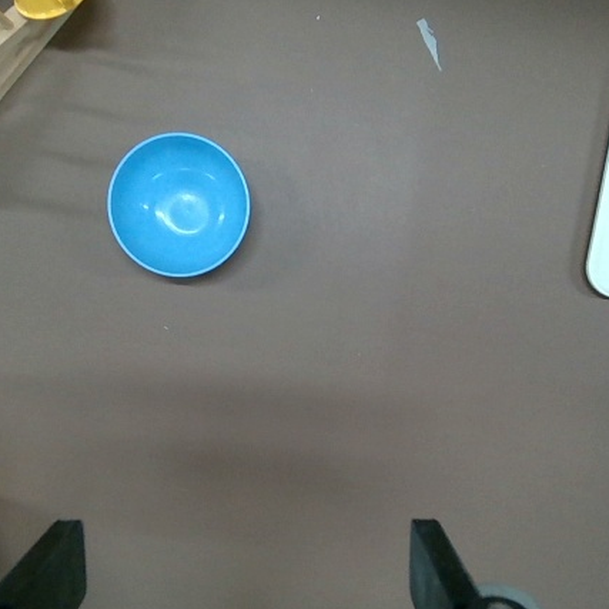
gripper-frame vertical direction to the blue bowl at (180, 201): up
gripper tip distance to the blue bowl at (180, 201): 17.7 inches
